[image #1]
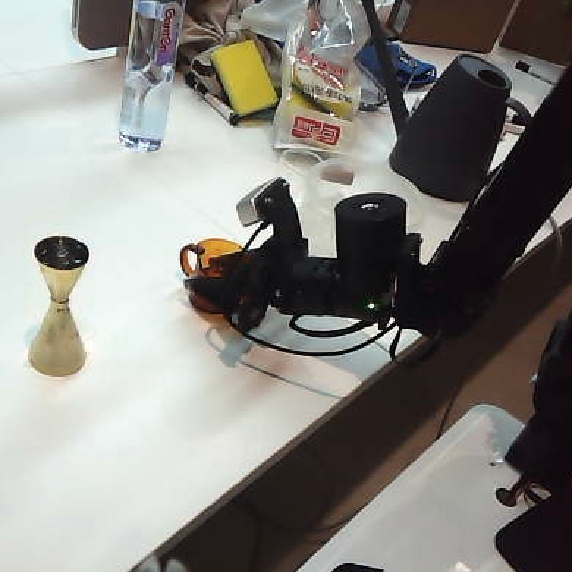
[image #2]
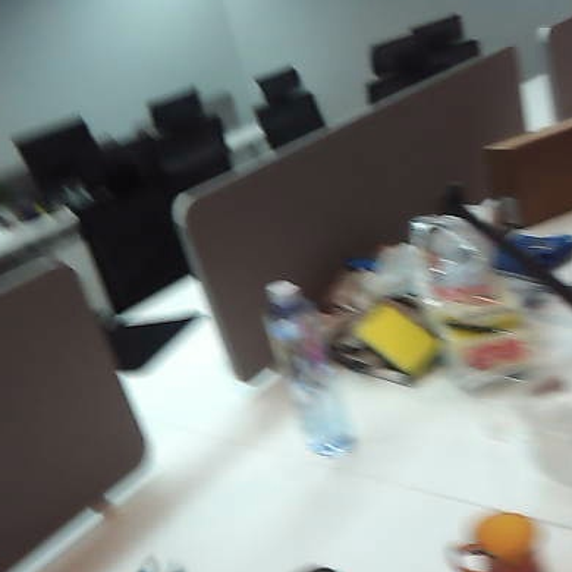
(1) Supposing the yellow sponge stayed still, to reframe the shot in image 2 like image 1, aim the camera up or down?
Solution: down
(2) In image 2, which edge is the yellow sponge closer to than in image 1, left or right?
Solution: right
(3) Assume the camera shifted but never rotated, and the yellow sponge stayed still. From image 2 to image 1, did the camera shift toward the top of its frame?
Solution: no
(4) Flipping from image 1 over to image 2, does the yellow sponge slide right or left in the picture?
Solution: right
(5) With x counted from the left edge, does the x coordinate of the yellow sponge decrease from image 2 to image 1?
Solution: yes
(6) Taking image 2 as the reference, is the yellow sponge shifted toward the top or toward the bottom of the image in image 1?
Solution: toward the top
